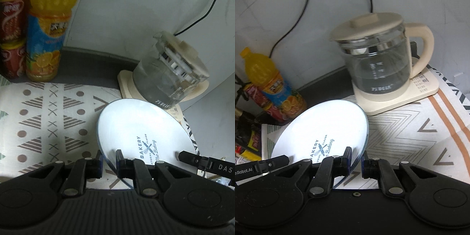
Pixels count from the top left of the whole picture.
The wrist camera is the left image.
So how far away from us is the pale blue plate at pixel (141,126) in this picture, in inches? about 8.3 inches
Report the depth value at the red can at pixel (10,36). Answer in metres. about 0.155 metres
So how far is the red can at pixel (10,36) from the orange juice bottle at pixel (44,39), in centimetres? about 8.1 centimetres
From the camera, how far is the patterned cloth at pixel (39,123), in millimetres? about 224 millimetres
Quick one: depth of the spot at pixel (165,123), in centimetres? about 22.5 centimetres
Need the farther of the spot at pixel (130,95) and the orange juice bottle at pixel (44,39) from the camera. the spot at pixel (130,95)
